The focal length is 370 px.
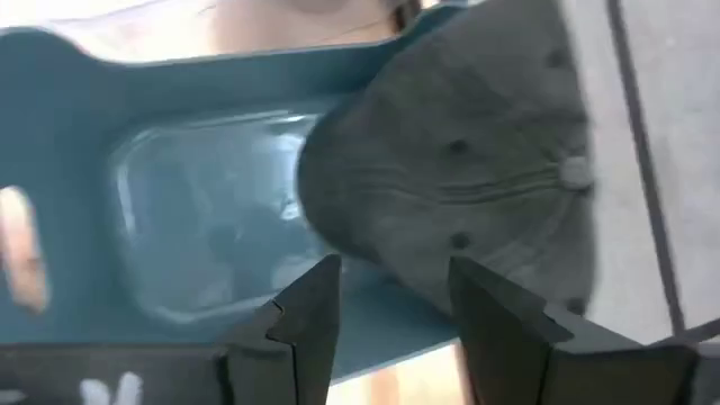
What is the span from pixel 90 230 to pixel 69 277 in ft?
0.124

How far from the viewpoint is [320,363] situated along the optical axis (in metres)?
0.078

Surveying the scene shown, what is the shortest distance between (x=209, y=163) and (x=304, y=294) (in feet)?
0.732

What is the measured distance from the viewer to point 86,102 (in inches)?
7.83

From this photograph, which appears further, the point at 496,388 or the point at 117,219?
the point at 117,219

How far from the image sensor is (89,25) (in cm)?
25.9

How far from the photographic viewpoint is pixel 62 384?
0.122 feet

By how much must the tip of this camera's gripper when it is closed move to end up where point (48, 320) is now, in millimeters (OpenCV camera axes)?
(-160, 36, 64)

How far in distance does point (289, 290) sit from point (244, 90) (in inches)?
7.92

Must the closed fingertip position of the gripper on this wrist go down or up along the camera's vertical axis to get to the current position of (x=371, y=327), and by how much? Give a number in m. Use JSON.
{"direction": "down", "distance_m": 0.051}

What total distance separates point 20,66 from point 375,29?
0.241 metres

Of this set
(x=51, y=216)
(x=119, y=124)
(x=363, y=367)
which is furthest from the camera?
(x=119, y=124)

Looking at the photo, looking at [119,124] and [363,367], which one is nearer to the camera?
[363,367]

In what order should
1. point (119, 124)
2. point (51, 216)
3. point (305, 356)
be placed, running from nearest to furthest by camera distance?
point (305, 356) → point (51, 216) → point (119, 124)

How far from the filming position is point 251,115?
27.5cm

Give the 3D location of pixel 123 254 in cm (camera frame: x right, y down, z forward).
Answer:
(-16.4, 3.4, 24.9)

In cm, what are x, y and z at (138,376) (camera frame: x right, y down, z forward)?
(-2.3, 1.7, 3.7)

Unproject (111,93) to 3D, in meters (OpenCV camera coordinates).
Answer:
(-0.141, -0.063, 0.205)

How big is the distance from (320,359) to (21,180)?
7.25 inches

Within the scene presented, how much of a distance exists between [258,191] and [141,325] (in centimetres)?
11.9

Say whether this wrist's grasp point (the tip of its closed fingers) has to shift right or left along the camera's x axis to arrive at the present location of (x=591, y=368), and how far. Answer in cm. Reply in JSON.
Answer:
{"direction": "right", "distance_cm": 2.1}

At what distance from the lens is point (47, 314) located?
173 millimetres

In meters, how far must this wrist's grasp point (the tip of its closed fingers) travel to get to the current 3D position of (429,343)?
0.084

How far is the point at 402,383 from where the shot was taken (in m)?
0.307

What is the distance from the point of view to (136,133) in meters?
0.253

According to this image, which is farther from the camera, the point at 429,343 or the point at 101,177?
the point at 101,177

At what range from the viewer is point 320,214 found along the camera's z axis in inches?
10.65
